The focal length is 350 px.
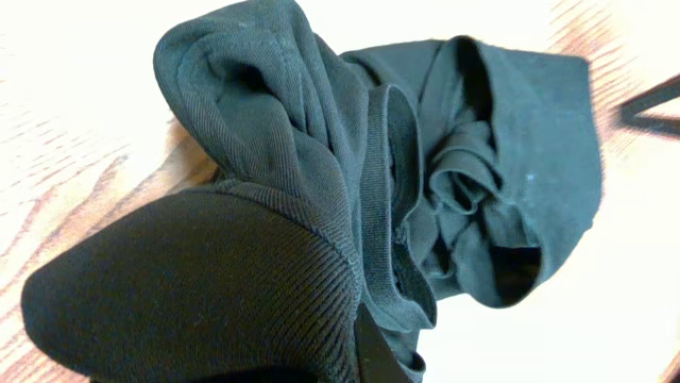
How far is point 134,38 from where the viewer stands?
21.1 cm

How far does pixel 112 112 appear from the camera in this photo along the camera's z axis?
8.23 inches

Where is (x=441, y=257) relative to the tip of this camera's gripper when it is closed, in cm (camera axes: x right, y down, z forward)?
(8.1, 1.9, 18.1)

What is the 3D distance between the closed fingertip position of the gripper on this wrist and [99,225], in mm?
187

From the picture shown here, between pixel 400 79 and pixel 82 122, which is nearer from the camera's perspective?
pixel 82 122

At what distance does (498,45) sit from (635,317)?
321 mm

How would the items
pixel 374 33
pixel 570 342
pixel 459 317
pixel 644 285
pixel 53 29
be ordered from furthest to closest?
pixel 644 285 > pixel 570 342 > pixel 459 317 > pixel 374 33 > pixel 53 29

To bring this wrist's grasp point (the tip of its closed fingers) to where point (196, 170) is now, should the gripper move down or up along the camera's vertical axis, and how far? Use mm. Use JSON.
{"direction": "up", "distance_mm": 48}

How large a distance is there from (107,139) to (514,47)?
0.320 metres

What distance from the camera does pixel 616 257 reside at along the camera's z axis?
1.144ft

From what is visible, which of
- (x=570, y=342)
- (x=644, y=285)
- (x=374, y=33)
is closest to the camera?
(x=374, y=33)

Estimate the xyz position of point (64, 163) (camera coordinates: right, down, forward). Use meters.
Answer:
(-0.164, -0.017, 0.203)

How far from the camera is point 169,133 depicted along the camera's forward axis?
0.719 ft

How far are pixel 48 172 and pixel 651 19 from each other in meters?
0.533

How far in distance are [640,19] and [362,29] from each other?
0.299 m

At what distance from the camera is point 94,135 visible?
0.207 metres

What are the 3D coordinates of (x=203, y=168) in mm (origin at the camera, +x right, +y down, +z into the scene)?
(-90, -16, 226)

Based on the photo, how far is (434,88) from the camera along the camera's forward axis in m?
0.263

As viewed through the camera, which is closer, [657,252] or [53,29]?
[53,29]

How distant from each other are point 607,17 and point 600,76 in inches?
2.20

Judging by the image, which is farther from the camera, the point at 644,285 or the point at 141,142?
the point at 644,285

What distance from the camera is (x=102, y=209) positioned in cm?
21.0

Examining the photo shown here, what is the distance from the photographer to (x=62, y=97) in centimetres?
20.1

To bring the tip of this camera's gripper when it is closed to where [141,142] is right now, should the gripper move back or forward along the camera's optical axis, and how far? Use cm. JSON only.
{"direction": "forward", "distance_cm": 11.9}

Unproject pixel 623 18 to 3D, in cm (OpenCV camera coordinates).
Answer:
(27.6, -17.0, 33.4)

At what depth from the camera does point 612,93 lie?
33.5 cm
